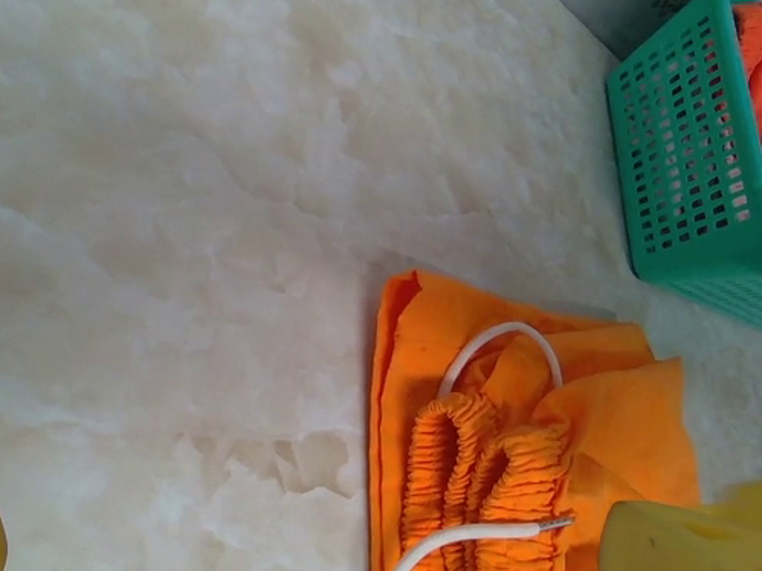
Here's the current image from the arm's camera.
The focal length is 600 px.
Input: The bright orange shorts near 613,425 stays where it is. Does the drawstring near 475,532 need to be moved left or right to reach it?
Output: Right
Input: Which way along the left-right axis of the frame is the gathered waistband near 490,487 from the hand?
Output: Right
Input: Which way does the drawstring near 475,532 have to go in the picture to reach the bright orange shorts near 613,425? Up or down?
Output: Up
